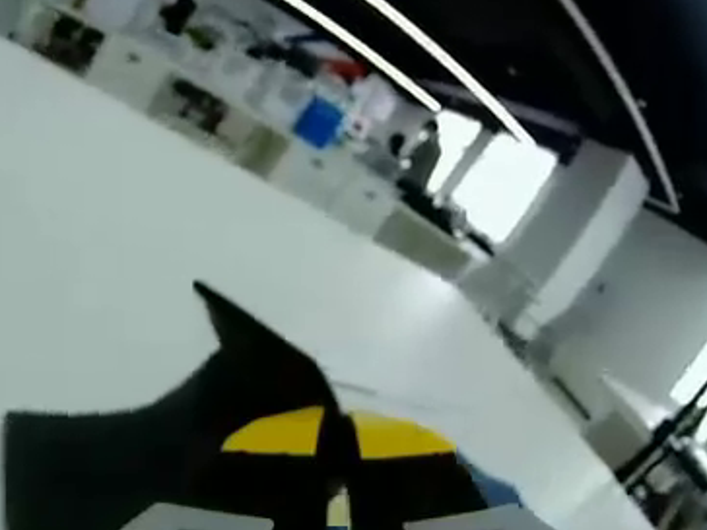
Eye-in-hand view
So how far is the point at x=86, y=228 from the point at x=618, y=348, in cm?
503.5
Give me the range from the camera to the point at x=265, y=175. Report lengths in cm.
226.7
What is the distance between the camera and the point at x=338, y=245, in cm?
85.3
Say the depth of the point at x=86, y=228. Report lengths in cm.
33.7
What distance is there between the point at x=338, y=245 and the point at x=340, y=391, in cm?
48.2
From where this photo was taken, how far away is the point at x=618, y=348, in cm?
398.5
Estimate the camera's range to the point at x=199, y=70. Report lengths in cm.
191.6
